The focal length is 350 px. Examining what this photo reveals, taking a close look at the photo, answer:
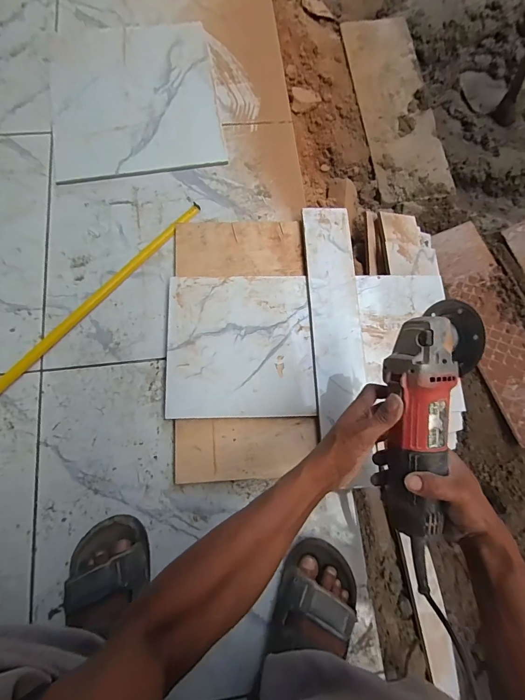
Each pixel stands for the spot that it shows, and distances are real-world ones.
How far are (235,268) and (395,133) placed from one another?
0.677 m

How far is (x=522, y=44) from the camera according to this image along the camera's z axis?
43.15 inches

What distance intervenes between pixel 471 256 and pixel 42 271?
2.938 ft

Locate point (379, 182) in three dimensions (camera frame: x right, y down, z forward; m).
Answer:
(0.305, -0.436, 0.912)

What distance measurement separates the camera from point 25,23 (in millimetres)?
805

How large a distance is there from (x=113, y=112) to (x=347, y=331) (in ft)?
2.202

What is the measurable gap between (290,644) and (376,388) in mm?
356

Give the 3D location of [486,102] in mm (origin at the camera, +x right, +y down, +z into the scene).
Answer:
(705, -780, 1099)

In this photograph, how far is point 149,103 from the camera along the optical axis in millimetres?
745

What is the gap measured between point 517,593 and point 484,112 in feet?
4.301

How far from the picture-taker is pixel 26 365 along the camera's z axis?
0.598 metres

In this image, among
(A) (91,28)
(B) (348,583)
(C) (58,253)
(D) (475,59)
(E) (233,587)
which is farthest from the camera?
(D) (475,59)

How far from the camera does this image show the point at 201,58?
79.3cm

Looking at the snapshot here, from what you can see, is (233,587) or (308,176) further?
(308,176)

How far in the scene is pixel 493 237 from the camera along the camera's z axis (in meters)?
0.808

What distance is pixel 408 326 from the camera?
1.340 feet

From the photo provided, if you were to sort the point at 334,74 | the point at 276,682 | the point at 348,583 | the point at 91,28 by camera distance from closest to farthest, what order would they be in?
the point at 276,682, the point at 348,583, the point at 91,28, the point at 334,74

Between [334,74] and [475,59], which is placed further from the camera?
[475,59]

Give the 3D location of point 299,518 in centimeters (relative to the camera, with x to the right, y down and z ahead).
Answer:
(3.9, 17.8, 36.8)

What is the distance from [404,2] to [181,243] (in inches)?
47.52

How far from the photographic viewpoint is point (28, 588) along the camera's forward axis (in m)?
0.518

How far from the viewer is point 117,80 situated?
761mm
